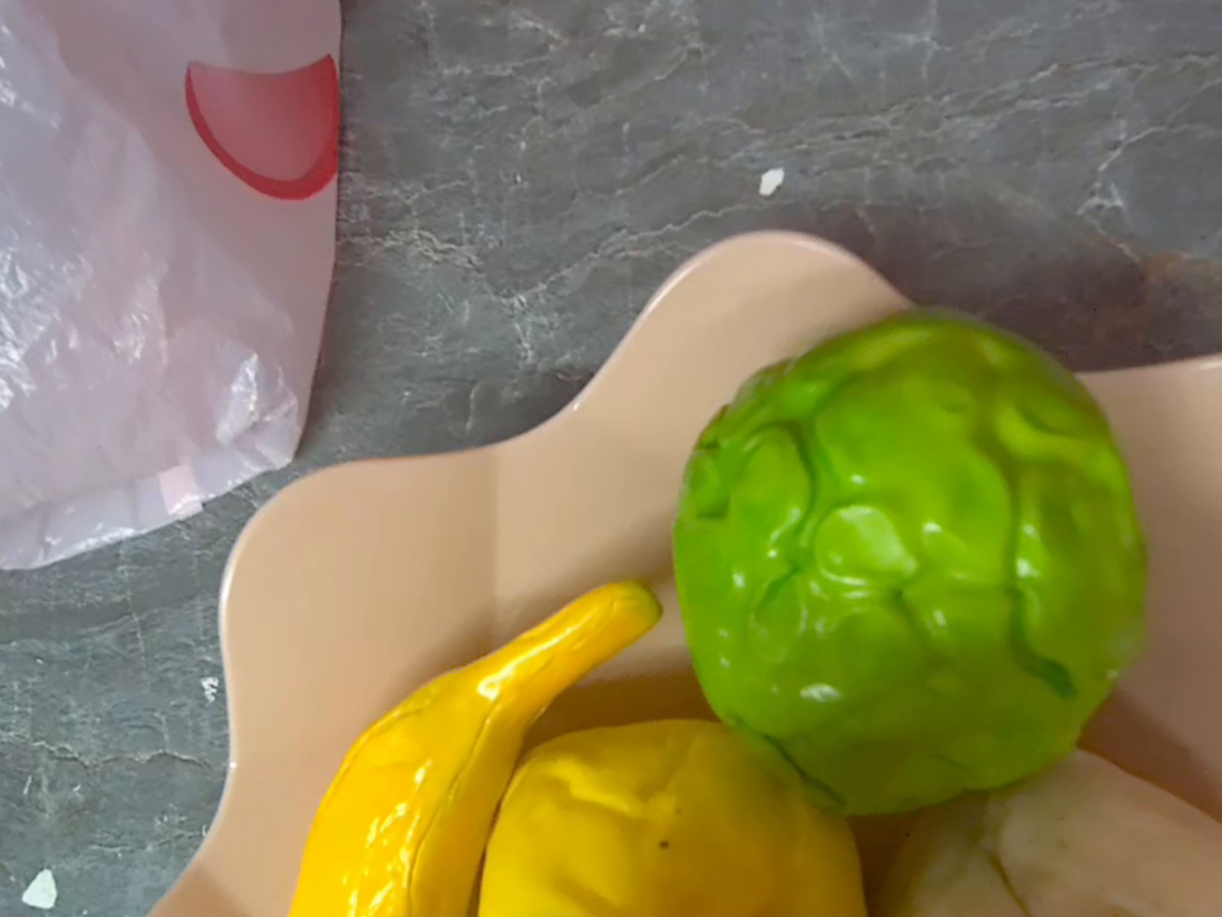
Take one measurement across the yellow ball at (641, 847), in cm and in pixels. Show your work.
Actual span: about 6.1 cm
Edges: (499, 814), (865, 900)
Span in the image = sqrt((865 - 499)^2 + (900 - 814)^2) = 376 px
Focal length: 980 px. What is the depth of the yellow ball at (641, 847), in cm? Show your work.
Depth = focal length * actual span / span in the image = 980 * 6.1 / 376 = 15.9 cm
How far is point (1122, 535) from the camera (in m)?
0.13
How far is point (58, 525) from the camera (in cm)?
24.9
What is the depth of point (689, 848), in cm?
15.2
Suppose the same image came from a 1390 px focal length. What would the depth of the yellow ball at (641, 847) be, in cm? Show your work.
Depth = focal length * actual span / span in the image = 1390 * 6.1 / 376 = 22.6 cm
